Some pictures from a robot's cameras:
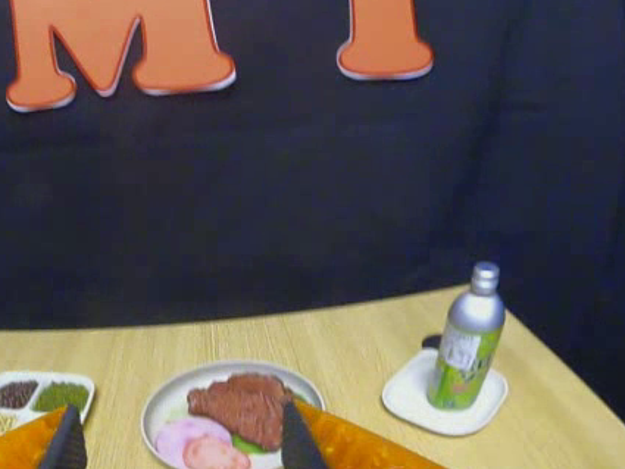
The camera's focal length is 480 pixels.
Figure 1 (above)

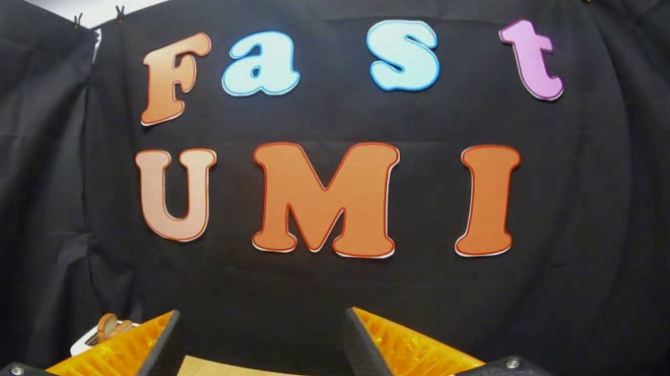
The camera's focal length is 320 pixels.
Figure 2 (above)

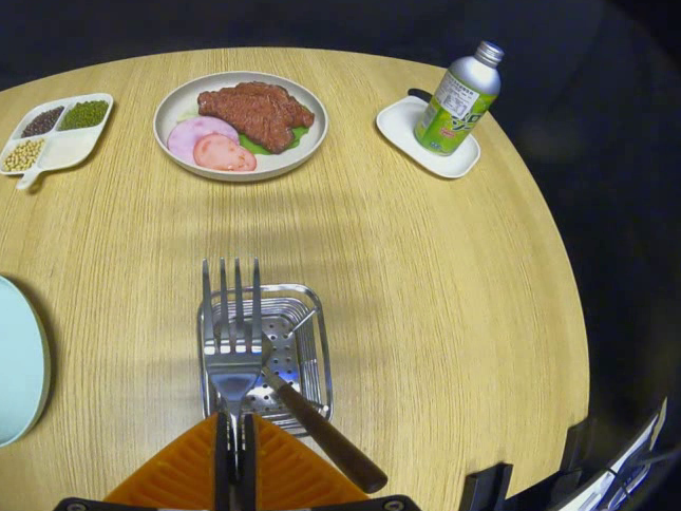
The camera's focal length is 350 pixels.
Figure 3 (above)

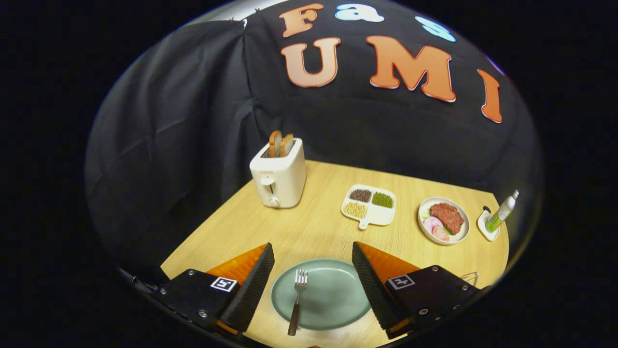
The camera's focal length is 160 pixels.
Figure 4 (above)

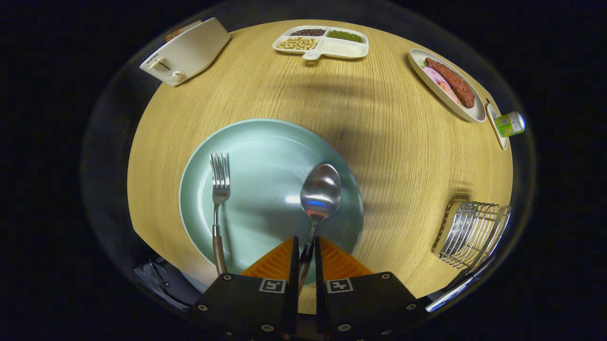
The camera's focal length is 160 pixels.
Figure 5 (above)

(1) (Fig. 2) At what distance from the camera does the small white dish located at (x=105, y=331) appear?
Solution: 0.511 m
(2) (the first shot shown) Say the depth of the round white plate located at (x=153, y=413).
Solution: 0.500 m
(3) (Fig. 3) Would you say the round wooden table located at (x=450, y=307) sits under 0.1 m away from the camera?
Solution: no
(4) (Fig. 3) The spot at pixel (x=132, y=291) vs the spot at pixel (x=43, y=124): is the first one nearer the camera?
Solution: yes
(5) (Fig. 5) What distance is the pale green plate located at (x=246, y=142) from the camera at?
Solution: 0.161 m
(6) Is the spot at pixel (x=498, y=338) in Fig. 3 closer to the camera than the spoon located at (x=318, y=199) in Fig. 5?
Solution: no
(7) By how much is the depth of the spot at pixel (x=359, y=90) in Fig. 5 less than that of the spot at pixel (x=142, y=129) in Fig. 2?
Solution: 0.767 m
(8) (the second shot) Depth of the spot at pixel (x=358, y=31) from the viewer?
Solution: 0.844 m
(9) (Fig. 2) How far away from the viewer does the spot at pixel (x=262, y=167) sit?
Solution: 0.854 m
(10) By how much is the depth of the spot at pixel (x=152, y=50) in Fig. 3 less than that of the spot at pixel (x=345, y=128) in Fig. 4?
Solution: 0.204 m
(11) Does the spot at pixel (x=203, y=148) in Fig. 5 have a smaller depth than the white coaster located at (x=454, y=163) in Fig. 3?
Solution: yes
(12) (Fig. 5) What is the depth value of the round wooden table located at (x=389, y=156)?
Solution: 0.161 m
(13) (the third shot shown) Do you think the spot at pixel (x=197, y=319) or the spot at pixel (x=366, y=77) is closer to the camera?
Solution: the spot at pixel (x=197, y=319)
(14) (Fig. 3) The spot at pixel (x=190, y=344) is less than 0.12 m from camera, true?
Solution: no
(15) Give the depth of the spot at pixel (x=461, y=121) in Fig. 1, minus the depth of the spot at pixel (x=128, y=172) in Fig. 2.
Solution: -0.191 m
